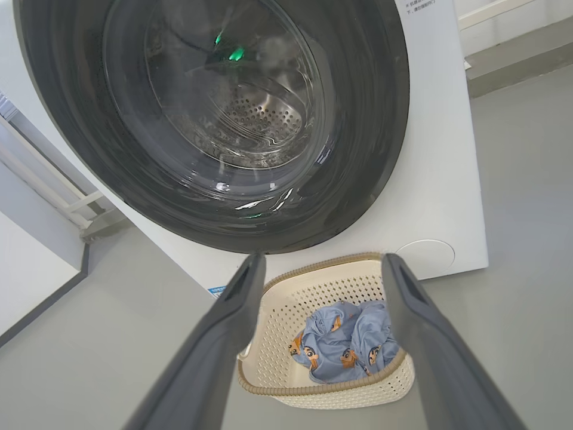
- lens-to-spot at (504, 111) distance: 85cm
- lens-to-spot at (120, 63) distance: 39cm
- lens-to-spot at (80, 402) distance: 80cm
